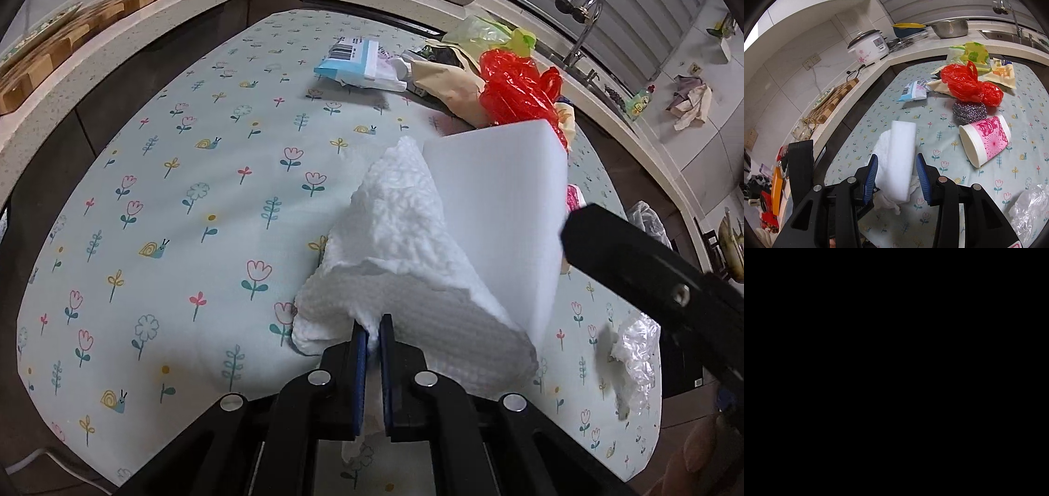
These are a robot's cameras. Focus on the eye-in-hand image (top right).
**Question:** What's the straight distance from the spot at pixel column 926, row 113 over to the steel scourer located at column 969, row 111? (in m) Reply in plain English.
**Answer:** The distance of the spot at pixel column 926, row 113 from the steel scourer located at column 969, row 111 is about 0.125 m.

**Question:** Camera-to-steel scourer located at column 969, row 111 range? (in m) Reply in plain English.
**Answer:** The camera sees the steel scourer located at column 969, row 111 at a depth of 0.193 m.

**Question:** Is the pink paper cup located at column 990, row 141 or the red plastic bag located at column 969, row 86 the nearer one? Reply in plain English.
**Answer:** Of the pink paper cup located at column 990, row 141 and the red plastic bag located at column 969, row 86, the one in front from the camera's view is the pink paper cup.

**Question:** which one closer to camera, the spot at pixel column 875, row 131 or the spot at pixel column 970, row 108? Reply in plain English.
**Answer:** Between the spot at pixel column 875, row 131 and the spot at pixel column 970, row 108, the one closer to the camera is the spot at pixel column 970, row 108.

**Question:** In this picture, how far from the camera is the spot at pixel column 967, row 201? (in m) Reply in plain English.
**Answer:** Looking through the camera, the spot at pixel column 967, row 201 is about 0.061 m away.

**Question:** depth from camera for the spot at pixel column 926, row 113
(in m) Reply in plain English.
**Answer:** The range from the camera to the spot at pixel column 926, row 113 is 0.301 m.

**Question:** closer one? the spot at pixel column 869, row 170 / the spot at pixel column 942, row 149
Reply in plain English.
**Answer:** Looking at the spot at pixel column 869, row 170 and the spot at pixel column 942, row 149, what sits nearer the lens is the spot at pixel column 869, row 170.

